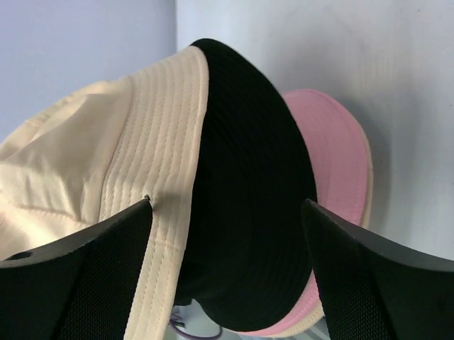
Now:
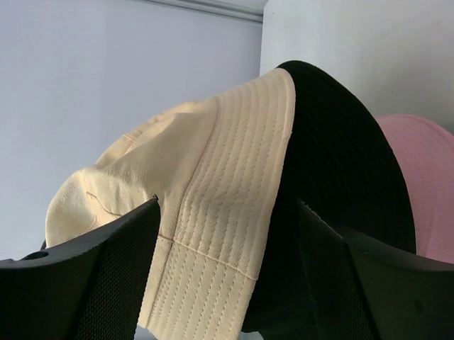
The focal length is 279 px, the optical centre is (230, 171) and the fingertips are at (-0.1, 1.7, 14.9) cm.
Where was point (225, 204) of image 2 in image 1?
[148, 183]
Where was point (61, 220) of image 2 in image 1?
out of view
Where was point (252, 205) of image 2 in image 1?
[174, 182]
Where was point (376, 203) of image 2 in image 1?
[286, 170]
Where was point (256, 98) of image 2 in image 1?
[171, 77]
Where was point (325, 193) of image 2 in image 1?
[243, 164]
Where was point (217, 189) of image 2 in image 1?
[139, 169]
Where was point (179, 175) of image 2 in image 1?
[98, 159]
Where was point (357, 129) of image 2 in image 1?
[266, 106]
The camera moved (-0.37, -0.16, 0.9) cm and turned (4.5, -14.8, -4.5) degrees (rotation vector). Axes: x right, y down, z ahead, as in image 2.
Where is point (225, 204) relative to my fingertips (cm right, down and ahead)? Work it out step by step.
Match in image 1: (148, 183)
Lens distortion: small
With the camera's turn undone = (148, 183) rotated by (-4.5, 14.8, 4.5) degrees = (221, 201)
Shift in x = 221 - 225 = -4 px, too small to triangulate
Estimated depth ≈ 16.1 cm
Right of the camera = (x - centre x) × depth / focal length = (225 - 230) × 16.1 / 279 = -0.3 cm
Down from the camera = (y - centre y) × depth / focal length = (204 - 171) × 16.1 / 279 = 1.9 cm
Offset = (right, down, depth) - fingertips = (-0.3, 1.9, 16.1) - (-0.1, 1.7, 14.9) = (-0.2, 0.2, 1.2) cm
Between the fingers? maybe
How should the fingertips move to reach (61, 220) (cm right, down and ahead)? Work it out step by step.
Match in image 1: out of view, so can't triangulate
Estimated depth ≈ 22.0 cm
Right of the camera ≈ -13.5 cm
Down from the camera ≈ 3.9 cm
Offset = (right, down, depth) - fingertips = (-13.5, 3.9, 22.0) - (-0.1, 1.7, 14.9) = (-13.4, 2.2, 7.1) cm
Between the fingers? no
